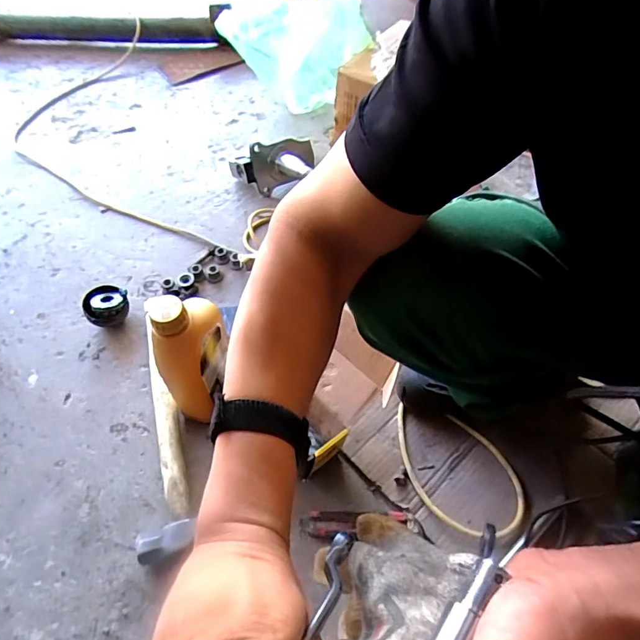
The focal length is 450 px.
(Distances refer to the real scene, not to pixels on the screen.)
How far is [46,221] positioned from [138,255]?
223 millimetres

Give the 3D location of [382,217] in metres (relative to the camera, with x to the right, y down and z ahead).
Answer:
(0.042, -0.070, 0.312)

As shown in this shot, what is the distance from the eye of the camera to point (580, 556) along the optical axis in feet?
0.79

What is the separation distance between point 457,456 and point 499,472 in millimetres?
57

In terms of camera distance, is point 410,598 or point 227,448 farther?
point 227,448

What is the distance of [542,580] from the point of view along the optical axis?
22.2 cm

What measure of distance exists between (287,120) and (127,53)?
1.893 ft

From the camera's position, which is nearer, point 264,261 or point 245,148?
point 264,261

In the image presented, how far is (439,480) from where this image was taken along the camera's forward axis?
0.61 m

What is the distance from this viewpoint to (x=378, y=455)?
0.63 meters

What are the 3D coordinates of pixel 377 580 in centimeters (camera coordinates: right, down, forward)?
(3.3, 15.1, 26.6)

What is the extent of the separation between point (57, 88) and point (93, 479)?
1.05m

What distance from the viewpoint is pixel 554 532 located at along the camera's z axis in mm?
574

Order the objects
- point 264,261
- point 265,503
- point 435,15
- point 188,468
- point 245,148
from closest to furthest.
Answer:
point 435,15, point 265,503, point 264,261, point 188,468, point 245,148

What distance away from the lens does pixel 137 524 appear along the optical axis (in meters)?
0.58

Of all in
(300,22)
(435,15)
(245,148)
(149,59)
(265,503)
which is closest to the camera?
(435,15)

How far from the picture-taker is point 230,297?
78.5 cm

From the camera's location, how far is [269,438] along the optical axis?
0.988 ft

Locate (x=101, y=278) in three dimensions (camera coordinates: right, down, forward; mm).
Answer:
(-400, -76, 810)

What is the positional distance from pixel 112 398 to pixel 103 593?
26.0 cm

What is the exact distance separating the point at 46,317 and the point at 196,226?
317 millimetres

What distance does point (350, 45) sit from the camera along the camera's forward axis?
105.1cm

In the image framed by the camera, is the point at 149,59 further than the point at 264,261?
Yes
